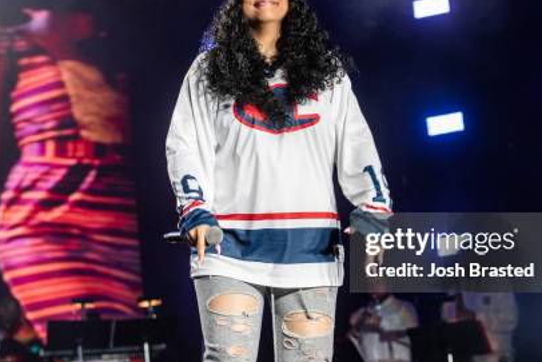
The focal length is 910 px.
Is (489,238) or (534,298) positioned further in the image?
(534,298)

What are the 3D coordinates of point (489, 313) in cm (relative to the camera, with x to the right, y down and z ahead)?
(151, 92, 634)

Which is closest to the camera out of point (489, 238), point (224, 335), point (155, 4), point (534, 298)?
point (224, 335)

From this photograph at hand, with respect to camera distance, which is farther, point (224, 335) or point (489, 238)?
point (489, 238)

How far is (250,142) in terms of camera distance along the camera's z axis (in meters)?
2.40

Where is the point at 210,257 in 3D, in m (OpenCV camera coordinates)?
(-0.15, 0.19, 2.29)

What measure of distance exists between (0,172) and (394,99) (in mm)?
3372

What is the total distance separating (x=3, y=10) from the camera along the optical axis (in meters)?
7.67

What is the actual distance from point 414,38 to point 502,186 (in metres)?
1.23

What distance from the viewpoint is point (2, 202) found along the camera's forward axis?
767 cm

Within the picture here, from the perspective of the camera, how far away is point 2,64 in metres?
7.75

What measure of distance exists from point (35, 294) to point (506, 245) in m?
4.21

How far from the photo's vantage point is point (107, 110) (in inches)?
307

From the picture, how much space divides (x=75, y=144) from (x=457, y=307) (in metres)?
3.46

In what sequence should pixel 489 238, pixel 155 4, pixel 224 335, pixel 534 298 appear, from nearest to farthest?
pixel 224 335
pixel 489 238
pixel 534 298
pixel 155 4

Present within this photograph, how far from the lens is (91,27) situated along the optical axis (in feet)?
25.7

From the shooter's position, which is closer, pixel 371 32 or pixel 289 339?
pixel 289 339

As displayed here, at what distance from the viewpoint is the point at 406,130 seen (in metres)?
6.69

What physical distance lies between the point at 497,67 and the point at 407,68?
25.6 inches

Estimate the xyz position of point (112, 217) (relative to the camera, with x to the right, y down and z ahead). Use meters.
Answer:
(-1.33, 0.30, 7.67)

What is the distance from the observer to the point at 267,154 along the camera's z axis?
2.38 meters

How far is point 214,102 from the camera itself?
8.06 feet

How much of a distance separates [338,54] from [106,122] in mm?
5427
